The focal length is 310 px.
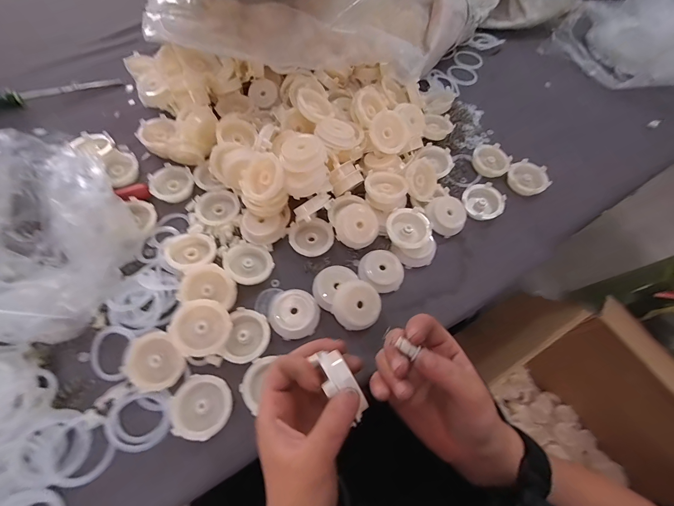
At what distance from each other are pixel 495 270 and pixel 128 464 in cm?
45.6

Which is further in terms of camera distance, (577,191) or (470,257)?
(577,191)

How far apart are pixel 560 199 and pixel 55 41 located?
48.33 inches

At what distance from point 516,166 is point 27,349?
63.0 cm

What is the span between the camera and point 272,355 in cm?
32.3

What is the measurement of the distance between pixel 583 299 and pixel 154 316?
1.230 meters

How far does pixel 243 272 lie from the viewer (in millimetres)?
365

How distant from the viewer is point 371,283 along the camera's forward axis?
36.2cm

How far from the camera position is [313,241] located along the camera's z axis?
0.395 metres

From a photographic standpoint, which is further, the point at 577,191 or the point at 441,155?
the point at 577,191

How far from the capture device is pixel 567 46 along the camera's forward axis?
617 millimetres

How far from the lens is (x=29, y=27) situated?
60.2 cm

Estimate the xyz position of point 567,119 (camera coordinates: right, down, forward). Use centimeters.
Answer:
(51.8, -29.9, 70.1)

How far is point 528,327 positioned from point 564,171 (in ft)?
1.343

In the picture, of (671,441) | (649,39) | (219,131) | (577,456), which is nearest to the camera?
(219,131)

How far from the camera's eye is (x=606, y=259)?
154.1 centimetres

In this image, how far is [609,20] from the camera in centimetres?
58.5

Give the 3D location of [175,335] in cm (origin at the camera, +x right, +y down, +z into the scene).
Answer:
(-15.7, 8.0, 30.4)

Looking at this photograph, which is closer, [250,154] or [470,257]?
[250,154]

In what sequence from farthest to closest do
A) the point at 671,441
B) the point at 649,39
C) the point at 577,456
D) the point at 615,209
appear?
the point at 615,209
the point at 577,456
the point at 671,441
the point at 649,39

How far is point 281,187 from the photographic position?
13.97 inches

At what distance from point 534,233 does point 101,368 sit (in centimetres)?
54.3

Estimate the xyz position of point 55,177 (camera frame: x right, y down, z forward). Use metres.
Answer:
(-0.306, -0.081, 0.339)
